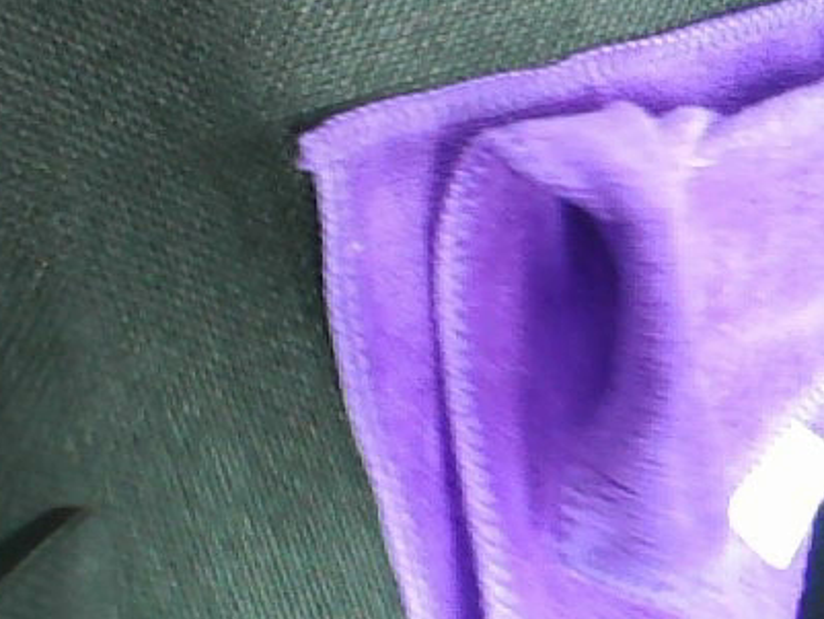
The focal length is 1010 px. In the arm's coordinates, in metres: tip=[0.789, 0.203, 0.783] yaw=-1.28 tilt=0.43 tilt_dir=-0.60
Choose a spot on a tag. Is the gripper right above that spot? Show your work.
Tag: pixel (779, 529)
Spot straight below the gripper: (353, 474)
Error right in the picture ≈ 0.080 m
Error up in the picture ≈ -0.015 m
Picture right, in the arm's axes = (cos(yaw), sin(yaw)) = (cos(-1.28), sin(-1.28)) = (0.287, -0.958)
Picture up, in the arm's axes = (-sin(yaw), cos(yaw)) = (0.958, 0.287)
Move = error right × picture right + error up × picture up = 0.080 × (0.287, -0.958) + (-0.015) × (0.958, 0.287) = (0.009, -0.081) m
Goal = tip + move = (0.789, 0.203) + (0.009, -0.081) = (0.798, 0.122) m
Length of the move = √(0.009² + (-0.081)²) = 0.081 m
Lined up (within 0.02 m)? 0.081 ≥ 0.02, so no
